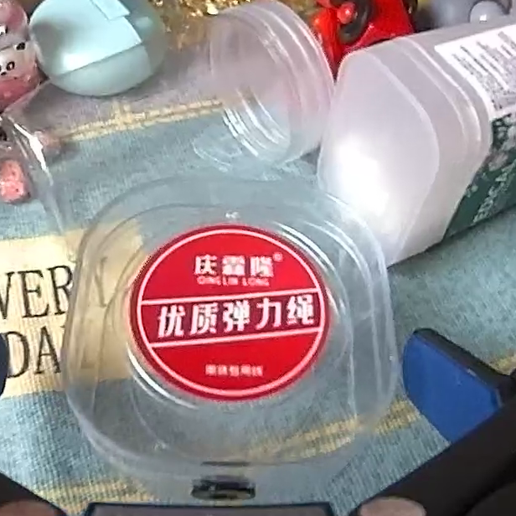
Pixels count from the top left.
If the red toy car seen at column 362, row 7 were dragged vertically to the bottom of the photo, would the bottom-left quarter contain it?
no
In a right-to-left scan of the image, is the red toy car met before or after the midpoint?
before
